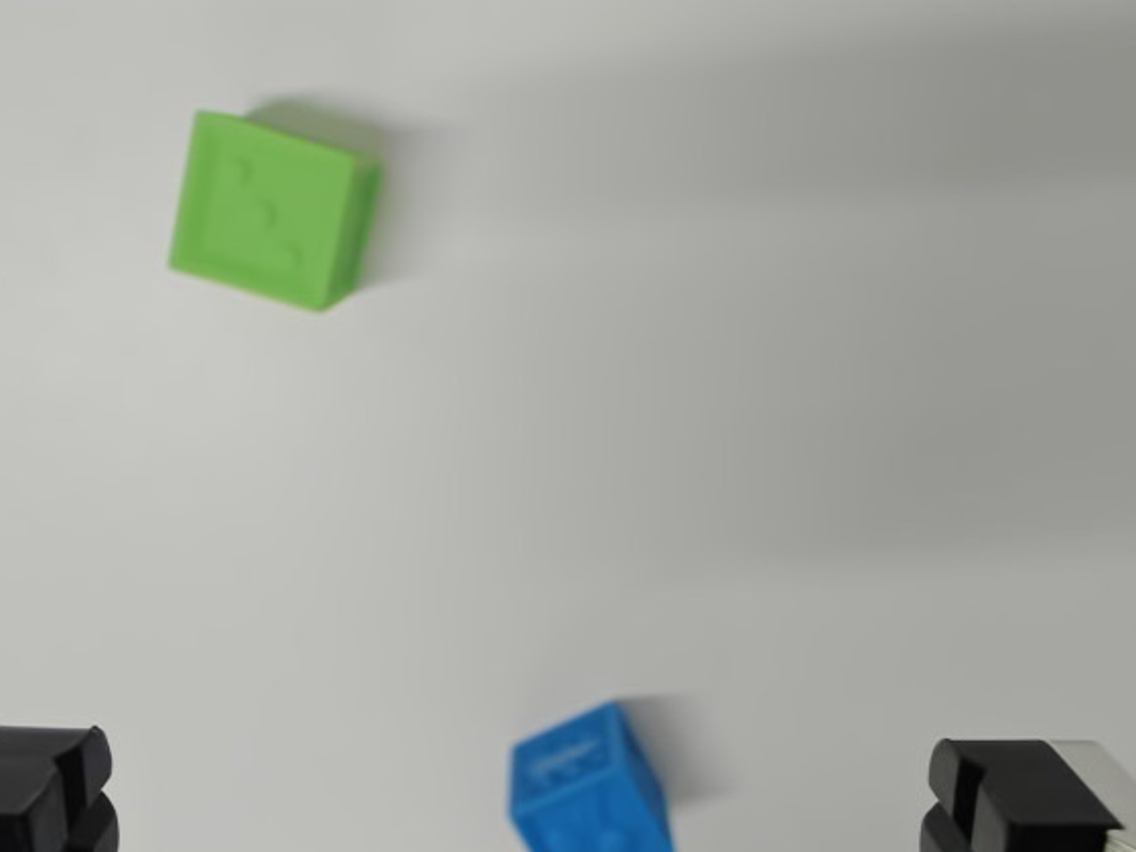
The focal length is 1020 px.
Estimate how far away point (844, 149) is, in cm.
39.0
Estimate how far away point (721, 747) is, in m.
0.465
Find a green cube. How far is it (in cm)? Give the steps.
Pixel: (274, 211)
Edge pixels: (249, 291), (294, 137)
Span in pixels = √((294 - 249)² + (291 - 137)²) = 160 px
Physical span ≈ 5.4 cm
Distance = focal length × physical span / span in pixels = 1020 × 5.4 / 160 = 34.4 cm
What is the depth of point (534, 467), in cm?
42.9
